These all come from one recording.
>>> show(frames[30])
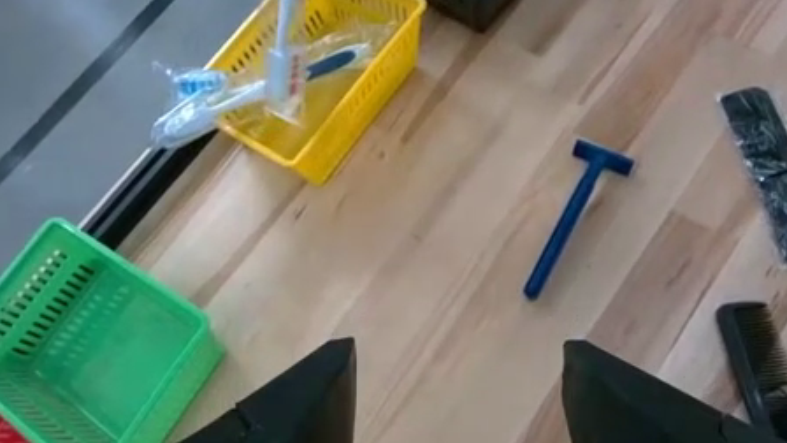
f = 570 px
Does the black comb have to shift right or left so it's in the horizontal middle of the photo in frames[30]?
left

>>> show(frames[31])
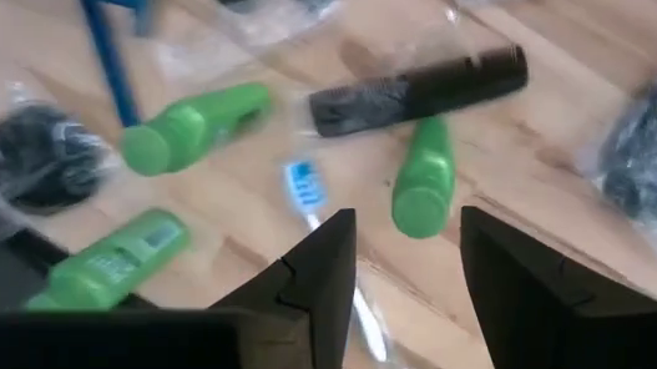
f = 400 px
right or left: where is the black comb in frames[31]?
right

